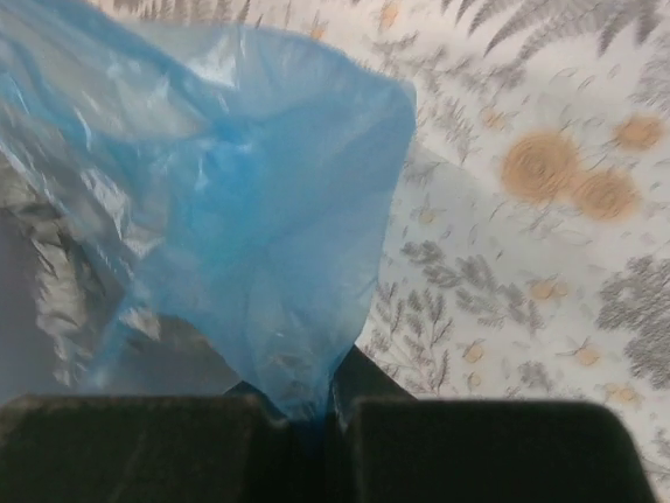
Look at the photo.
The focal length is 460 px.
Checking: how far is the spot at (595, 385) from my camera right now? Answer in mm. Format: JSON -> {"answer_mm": 281}
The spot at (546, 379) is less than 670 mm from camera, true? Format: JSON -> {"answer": true}
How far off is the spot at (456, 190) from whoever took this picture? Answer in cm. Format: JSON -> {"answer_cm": 31.6}
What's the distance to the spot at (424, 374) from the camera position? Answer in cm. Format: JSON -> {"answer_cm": 33.1}
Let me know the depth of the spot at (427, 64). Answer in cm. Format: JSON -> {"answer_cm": 32.1}
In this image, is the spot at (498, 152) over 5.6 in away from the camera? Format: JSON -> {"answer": true}
